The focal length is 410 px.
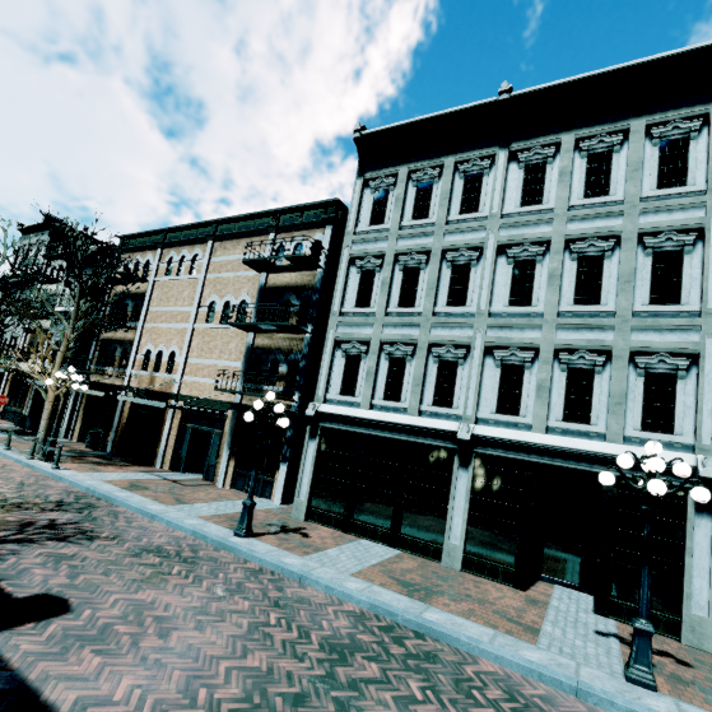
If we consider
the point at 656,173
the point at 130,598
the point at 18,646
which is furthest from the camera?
the point at 656,173

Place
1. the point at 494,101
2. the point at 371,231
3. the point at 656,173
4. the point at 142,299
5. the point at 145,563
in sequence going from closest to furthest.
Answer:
the point at 145,563, the point at 656,173, the point at 494,101, the point at 371,231, the point at 142,299

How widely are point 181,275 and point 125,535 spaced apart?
14.6 metres

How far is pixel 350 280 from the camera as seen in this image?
47.1 ft

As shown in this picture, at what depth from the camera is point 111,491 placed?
41.0ft

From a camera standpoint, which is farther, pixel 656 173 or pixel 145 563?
pixel 656 173

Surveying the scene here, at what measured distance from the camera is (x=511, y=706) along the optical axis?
5157mm

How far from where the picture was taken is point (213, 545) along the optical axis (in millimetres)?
9462

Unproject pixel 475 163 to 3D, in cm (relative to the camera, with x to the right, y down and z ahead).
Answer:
(374, -599, 1296)

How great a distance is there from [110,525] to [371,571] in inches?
250

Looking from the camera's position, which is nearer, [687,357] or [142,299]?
[687,357]

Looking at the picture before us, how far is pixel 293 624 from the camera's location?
250 inches

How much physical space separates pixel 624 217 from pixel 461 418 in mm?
6532

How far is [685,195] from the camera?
393 inches

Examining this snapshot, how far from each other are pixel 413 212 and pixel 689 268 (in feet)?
25.4

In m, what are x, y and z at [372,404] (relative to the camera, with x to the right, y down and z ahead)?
(0.53, 1.53, 12.76)

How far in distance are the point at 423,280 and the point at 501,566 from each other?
27.1ft

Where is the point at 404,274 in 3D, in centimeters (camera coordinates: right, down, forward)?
(158, -263, 1335)

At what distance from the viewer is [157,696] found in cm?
432

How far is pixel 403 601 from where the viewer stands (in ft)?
25.1

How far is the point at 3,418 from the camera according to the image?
2672 cm

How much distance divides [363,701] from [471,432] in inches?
274

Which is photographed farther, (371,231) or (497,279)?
(371,231)
